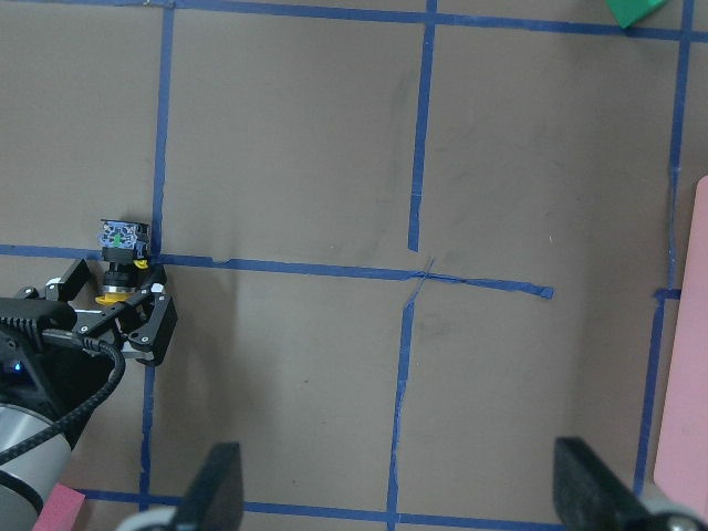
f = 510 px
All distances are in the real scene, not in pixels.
### Distance between pixel x=694, y=331 and pixel x=479, y=288 please
191 millimetres

### please estimate depth for pixel x=479, y=288
486 millimetres

### Checking: how far is pixel x=123, y=62 from my camera right now?
484 millimetres

### Along the viewing direction, how far away is pixel x=449, y=270?
486 millimetres

